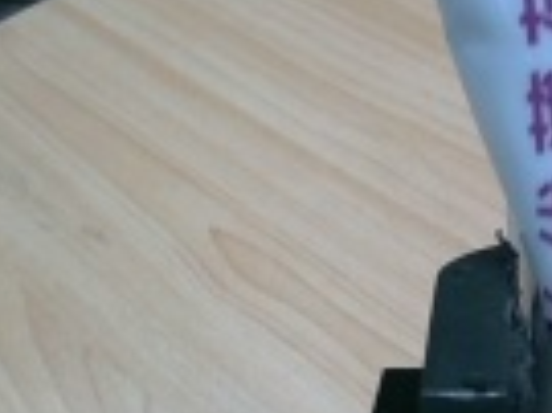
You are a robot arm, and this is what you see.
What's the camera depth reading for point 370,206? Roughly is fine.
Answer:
305 mm
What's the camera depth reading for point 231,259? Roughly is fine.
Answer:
299 mm
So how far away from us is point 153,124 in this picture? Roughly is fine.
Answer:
354 mm
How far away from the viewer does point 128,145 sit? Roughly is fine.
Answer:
347 mm
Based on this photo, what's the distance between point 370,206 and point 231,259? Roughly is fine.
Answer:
49 mm
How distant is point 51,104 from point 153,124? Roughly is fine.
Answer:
43 mm
